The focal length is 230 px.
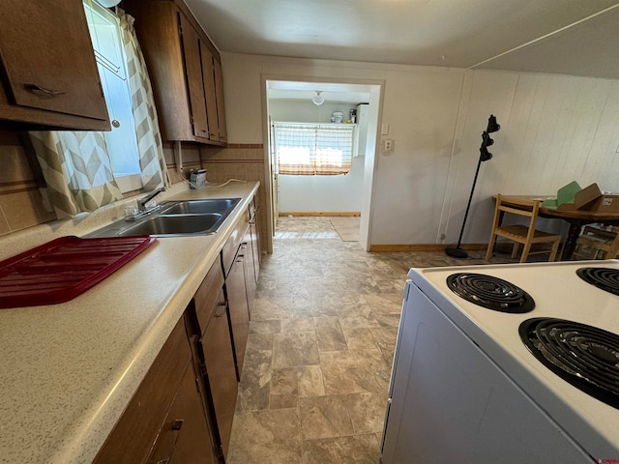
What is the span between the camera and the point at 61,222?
94 centimetres

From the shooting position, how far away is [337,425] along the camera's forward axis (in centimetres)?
116

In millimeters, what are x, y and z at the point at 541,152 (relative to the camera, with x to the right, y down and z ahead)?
(2993, -1031, 3010)

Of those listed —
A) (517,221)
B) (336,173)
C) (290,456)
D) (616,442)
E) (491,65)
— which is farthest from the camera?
(336,173)

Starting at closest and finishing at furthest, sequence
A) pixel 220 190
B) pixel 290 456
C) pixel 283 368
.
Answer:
pixel 290 456 < pixel 283 368 < pixel 220 190

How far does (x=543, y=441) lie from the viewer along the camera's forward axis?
0.40 metres

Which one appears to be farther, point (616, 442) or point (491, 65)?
point (491, 65)

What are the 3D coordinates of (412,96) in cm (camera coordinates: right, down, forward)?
(120, -158, 272)

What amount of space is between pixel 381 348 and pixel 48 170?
1935 millimetres

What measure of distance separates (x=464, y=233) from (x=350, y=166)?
239 cm

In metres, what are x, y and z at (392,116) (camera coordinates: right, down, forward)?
(0.98, -1.37, 2.75)

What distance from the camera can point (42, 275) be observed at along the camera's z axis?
645mm

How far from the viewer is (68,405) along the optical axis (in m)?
0.32

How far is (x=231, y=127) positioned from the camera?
262cm

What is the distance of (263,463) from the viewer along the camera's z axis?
1.01 metres

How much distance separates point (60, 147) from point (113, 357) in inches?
37.7

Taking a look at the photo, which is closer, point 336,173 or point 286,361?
point 286,361

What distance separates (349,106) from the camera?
4.46 metres

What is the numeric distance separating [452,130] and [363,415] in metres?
3.10

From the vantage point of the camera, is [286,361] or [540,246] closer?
[286,361]

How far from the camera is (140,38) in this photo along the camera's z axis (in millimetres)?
1507

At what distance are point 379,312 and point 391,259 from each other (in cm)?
118

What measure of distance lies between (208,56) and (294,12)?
0.85m
